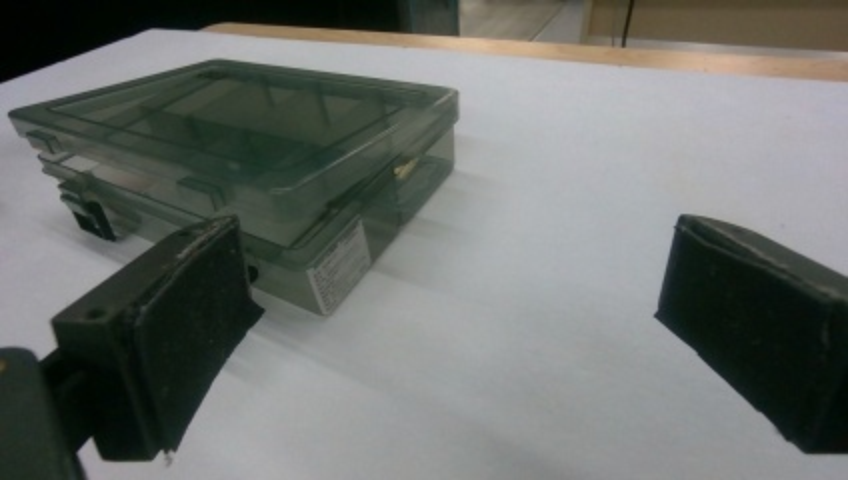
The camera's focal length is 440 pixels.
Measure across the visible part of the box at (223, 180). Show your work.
Physical size ≈ 20.3 cm
Endpoints: (39, 157), (420, 205)
Size in pixels = √((420 - 39)² + (205 - 157)²) = 384 px
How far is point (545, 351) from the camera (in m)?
0.17
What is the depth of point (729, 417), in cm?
14.0
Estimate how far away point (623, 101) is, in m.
0.31
